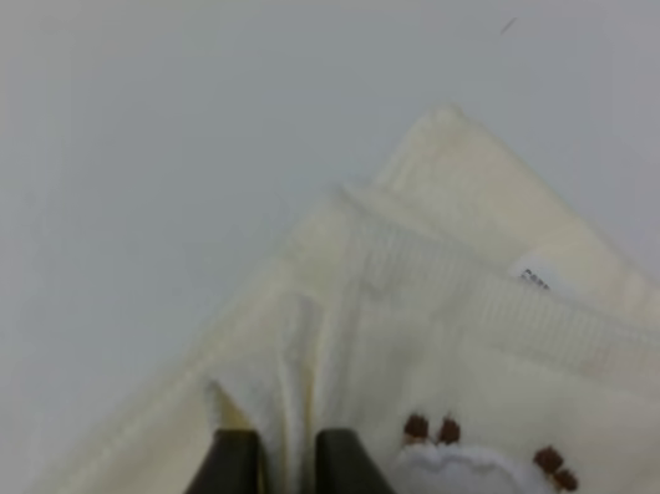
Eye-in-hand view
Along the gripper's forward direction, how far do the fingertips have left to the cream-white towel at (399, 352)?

4.7 centimetres forward.

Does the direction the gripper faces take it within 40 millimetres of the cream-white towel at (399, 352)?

yes

